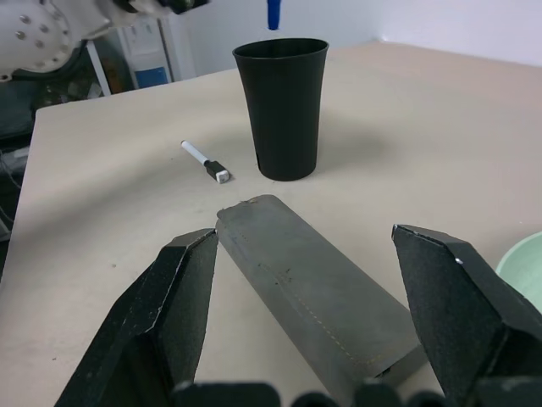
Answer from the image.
Need depth of point (136, 284) from the camera. 6.9 centimeters
What's the distance to point (259, 151) from the camera position? 31.3 centimeters
what is distance of point (40, 30) to the camera 23.6 centimeters
Does point (352, 284) or point (302, 110) sit farther from the camera? point (302, 110)
